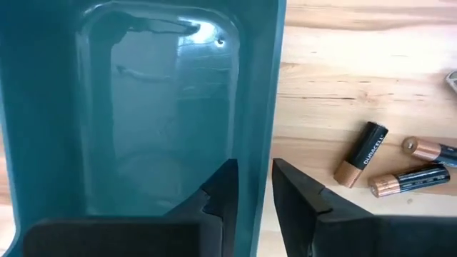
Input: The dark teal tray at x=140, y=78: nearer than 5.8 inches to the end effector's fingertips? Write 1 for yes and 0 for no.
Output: 1
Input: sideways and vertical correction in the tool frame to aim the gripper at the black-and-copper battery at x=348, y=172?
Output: right by 2.8 inches, then down by 1.1 inches
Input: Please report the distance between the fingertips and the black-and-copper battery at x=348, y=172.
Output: approx. 3.5 inches
